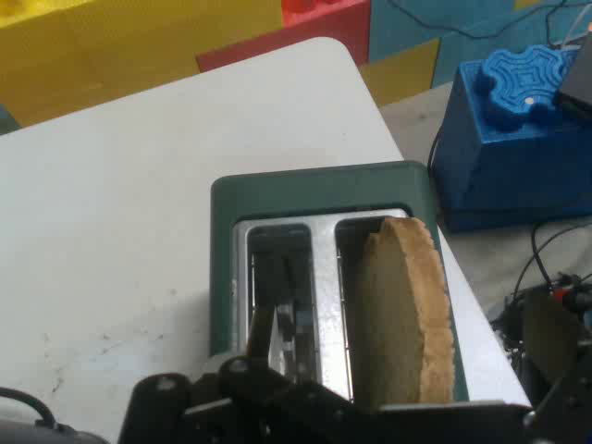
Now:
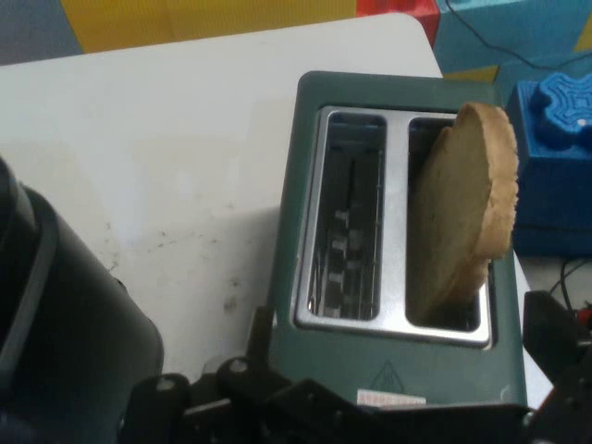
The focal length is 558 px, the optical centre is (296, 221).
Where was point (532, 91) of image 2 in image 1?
[475, 73]
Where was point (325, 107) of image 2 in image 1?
[240, 223]
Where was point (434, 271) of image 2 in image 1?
[383, 400]
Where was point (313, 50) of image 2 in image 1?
[236, 94]
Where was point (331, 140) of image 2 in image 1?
[255, 250]
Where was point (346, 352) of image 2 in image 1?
out of view
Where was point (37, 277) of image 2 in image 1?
out of view
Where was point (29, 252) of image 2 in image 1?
out of view
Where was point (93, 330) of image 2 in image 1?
out of view
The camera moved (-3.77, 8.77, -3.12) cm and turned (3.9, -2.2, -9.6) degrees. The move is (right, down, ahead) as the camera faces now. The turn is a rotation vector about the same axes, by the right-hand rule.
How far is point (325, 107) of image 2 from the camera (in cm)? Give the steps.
Match in image 1: (240, 223)
Lens distortion: small
Corrected for the turn = (240, 223) rotated by (-3.9, 2.2, 9.6) degrees = (259, 253)
Parallax in y = 253 - 107 = 146 px
Pixels from centre = 253 - 221 = 32 px
Depth = (focal length · move down - pixels from centre · move ahead) / parallax = (558 · 8.77 - 32 · (-3.12)) / 146 = (4893.66 - (-99.84)) / 146 = 4993.5 / 146 = 34.2 cm
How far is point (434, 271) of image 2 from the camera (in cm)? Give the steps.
Match in image 1: (383, 400)
Lens distortion: small
Corrected for the turn = (383, 400) rotated by (-3.9, 2.2, 9.6) degrees = (372, 458)
Parallax in y = 458 - 271 = 187 px
Pixels from centre = 458 - 221 = 237 px
Depth = (focal length · move down - pixels from centre · move ahead) / parallax = (558 · 8.77 - 237 · (-3.12)) / 187 = (4893.66 - (-739.44)) / 187 = 5633.1 / 187 = 30.1 cm
